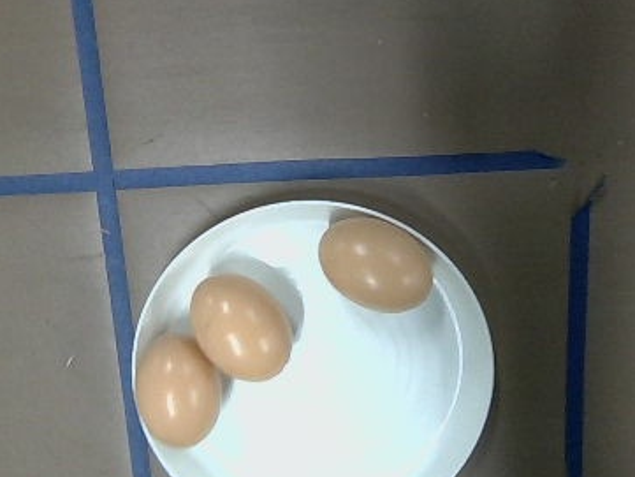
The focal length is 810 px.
**What distance separates pixel (134, 183) from the camera in metres? Roughly is fine.**
0.42 m

**What distance separates pixel (48, 467) from the camera in metres? Roughly is fine.**
0.46 m

**What distance separates pixel (315, 212) from the camera in metres? Roughly is fine.**
0.40 m

**What distance separates pixel (581, 333) from the camera in metres? Roughly is fine.**
0.42 m

**What distance separates pixel (379, 159) from the camera in metres? Roughly is fine.**
0.40 m

**What distance separates pixel (224, 34) from the camera in metres? Roughly is fine.**
0.39 m

**Check: pixel (233, 433) nearer than 0.6 m to camera? (Y/N)**
Y

